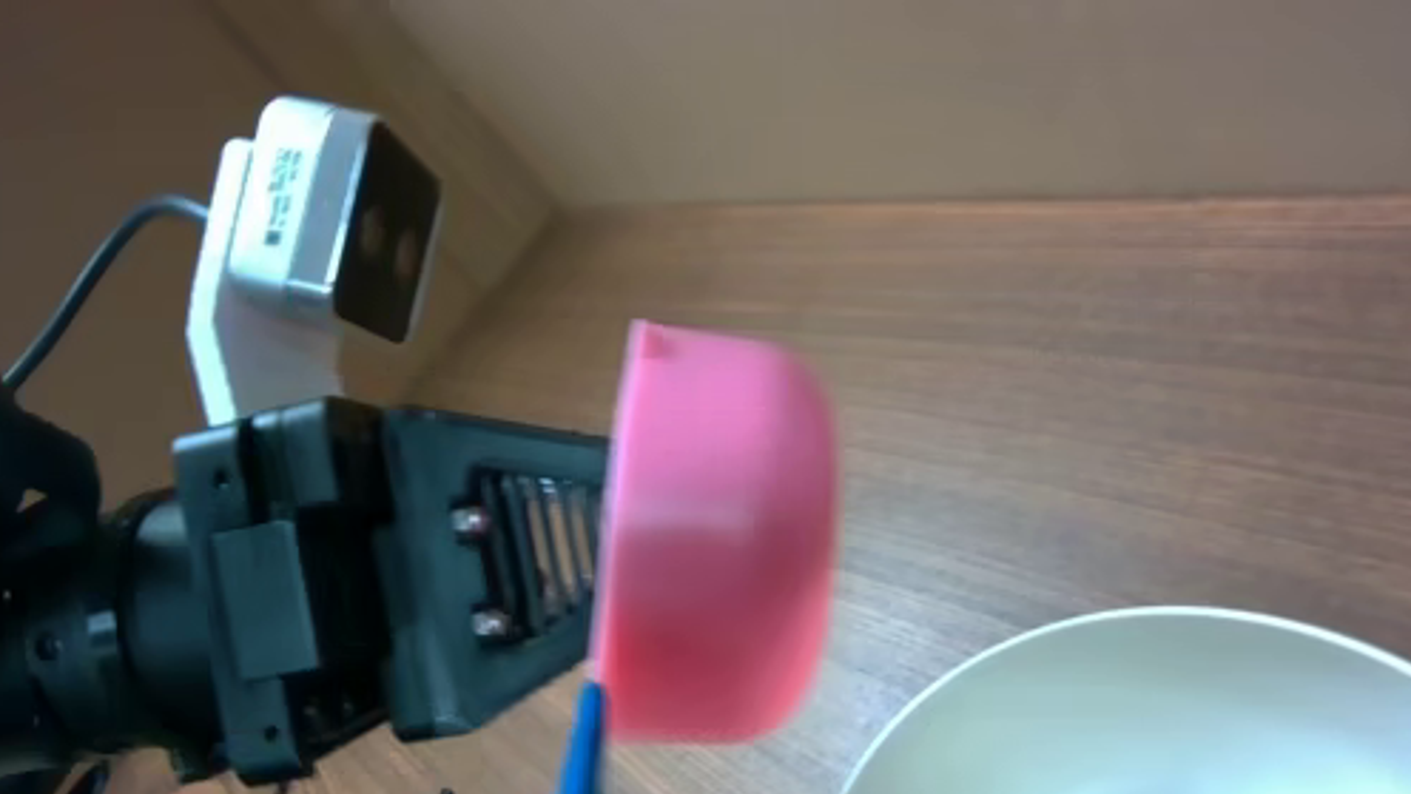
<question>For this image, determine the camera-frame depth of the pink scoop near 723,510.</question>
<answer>About 13.3 centimeters.</answer>
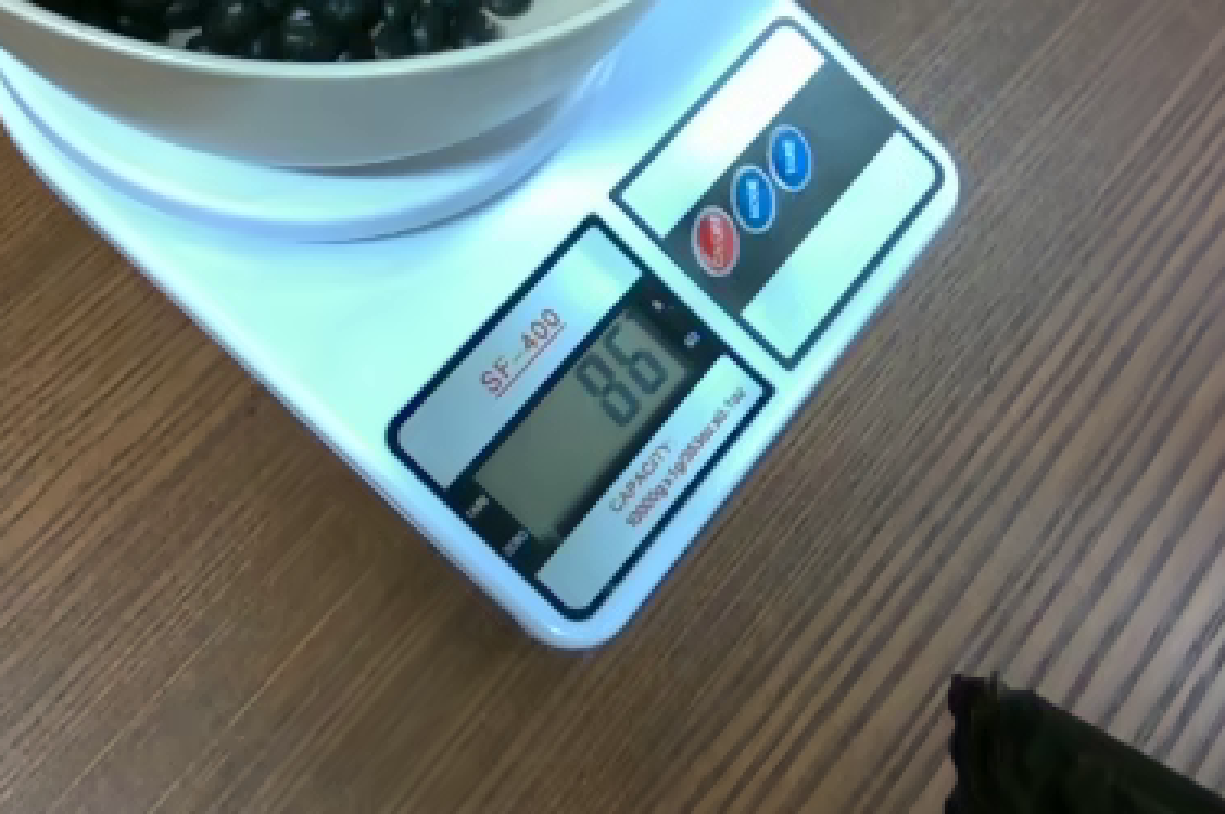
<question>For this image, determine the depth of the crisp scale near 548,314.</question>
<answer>About 22.3 centimeters.</answer>
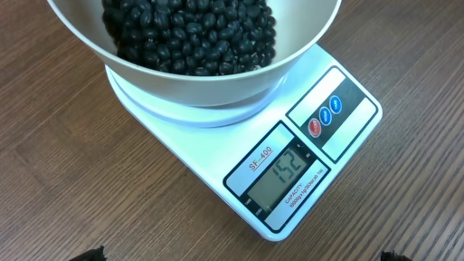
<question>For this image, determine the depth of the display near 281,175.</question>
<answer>About 22.1 centimeters.</answer>
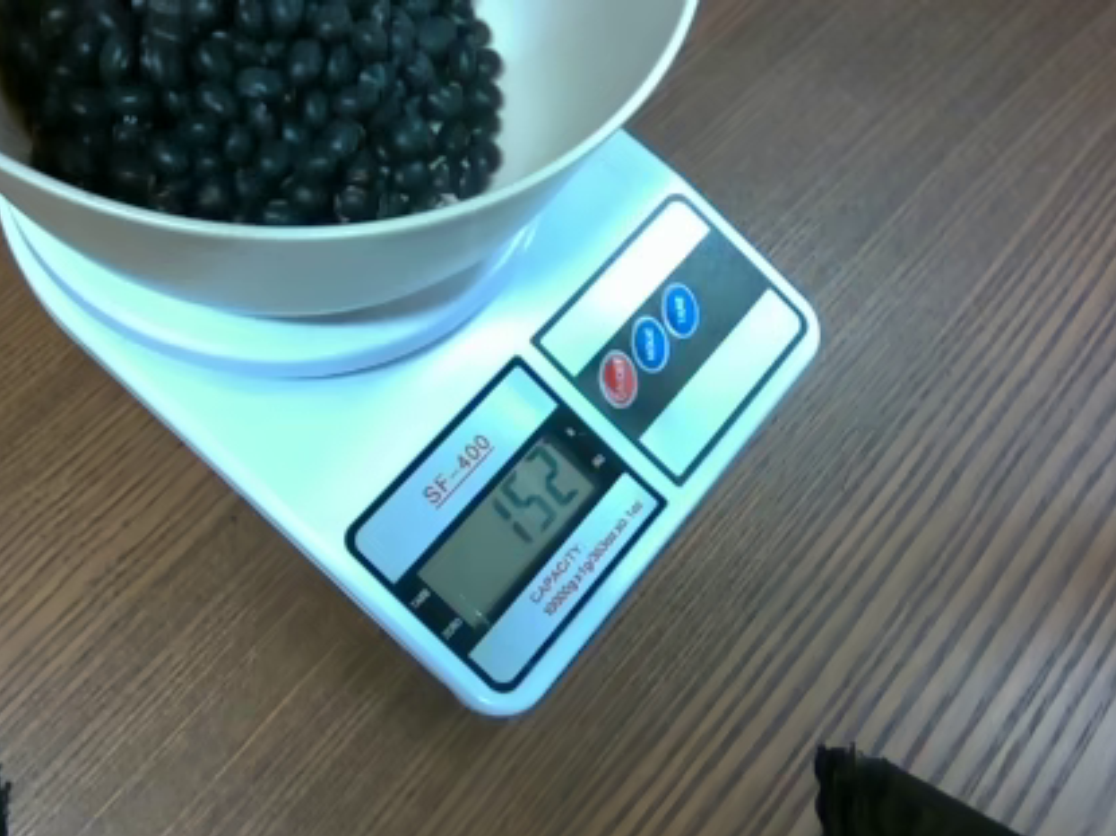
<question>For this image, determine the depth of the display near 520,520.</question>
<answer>About 22.1 centimeters.</answer>
